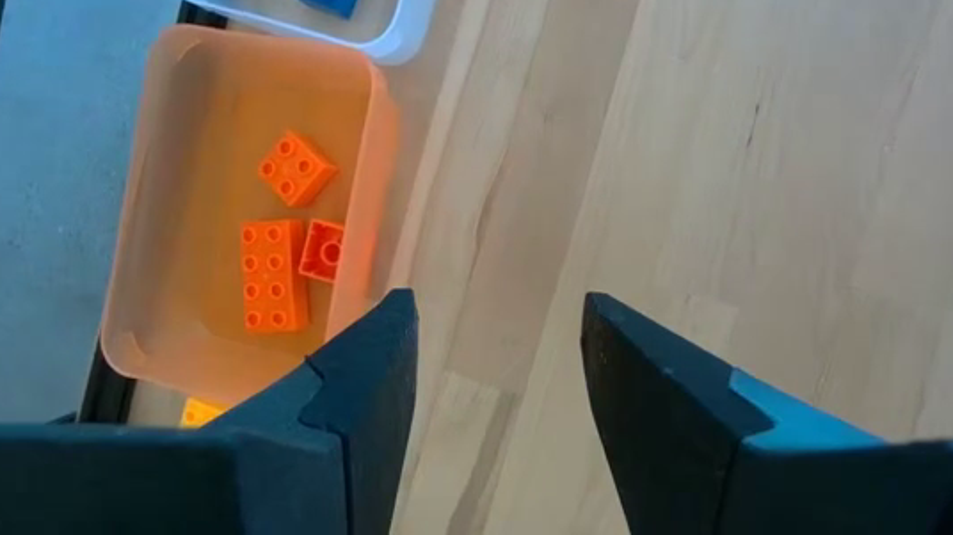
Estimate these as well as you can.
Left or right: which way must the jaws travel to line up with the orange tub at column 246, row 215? left
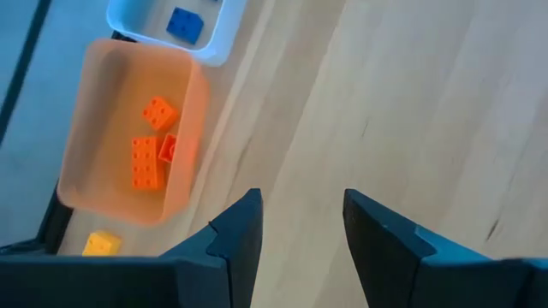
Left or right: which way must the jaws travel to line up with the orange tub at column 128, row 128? left
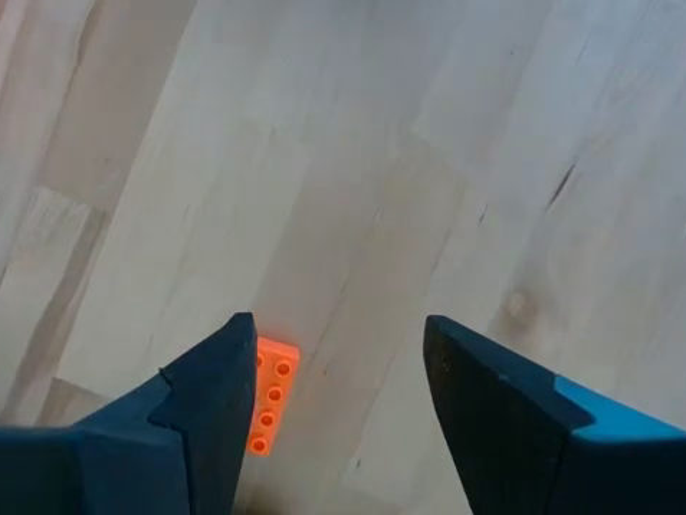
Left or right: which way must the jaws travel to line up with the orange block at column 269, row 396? left
